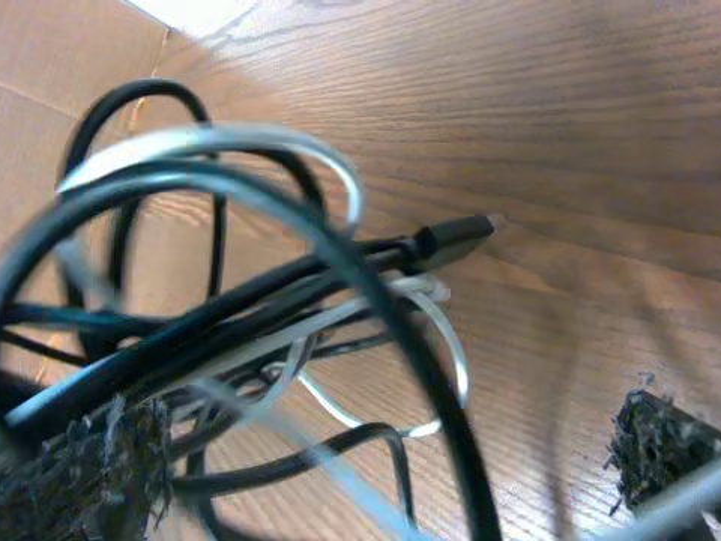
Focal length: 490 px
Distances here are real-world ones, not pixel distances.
How much distance lies between the spot at pixel (494, 356) and the spot at pixel (20, 215), point to point? Reply in plain English. Looks like 848 millimeters.
Pick the nearer of the spot at pixel (98, 53) and the spot at pixel (302, 436). Reply in plain English. The spot at pixel (302, 436) is nearer.
Please report the distance between the lens and the spot at pixel (512, 487). Reply in plain English. Estimated at 194 millimeters.
Depth check: which is nearer the camera, the spot at pixel (110, 53) or the spot at pixel (494, 356)? Reply in plain English. The closer one is the spot at pixel (494, 356).
For this image, determine the depth of the spot at pixel (20, 215). Reply in plain English. It's 793 millimeters away.
How far away does the spot at pixel (32, 99) sit from the point where this was shot? Reply in plain English. 780 millimeters or so.
need distance the spot at pixel (110, 53) to the spot at pixel (302, 436)
Reply in plain English. I'd say 817 millimeters.
